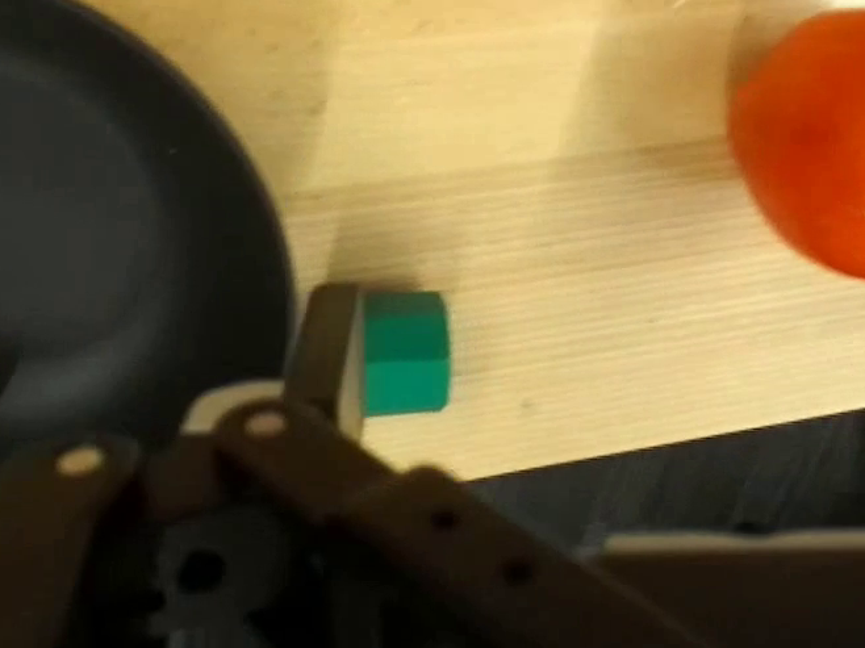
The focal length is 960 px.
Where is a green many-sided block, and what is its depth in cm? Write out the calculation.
Position in the image: (406, 329)
Edge pixels: (407, 292), (407, 413)
Apparent span = 413 - 292 = 121 px
Actual span ≈ 3.9 cm
Distance = focal length · actual span / apparent span = 960 · 3.9 / 121 = 30.9 cm
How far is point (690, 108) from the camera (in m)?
0.32
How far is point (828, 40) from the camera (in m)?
0.27
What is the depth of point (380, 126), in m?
0.30
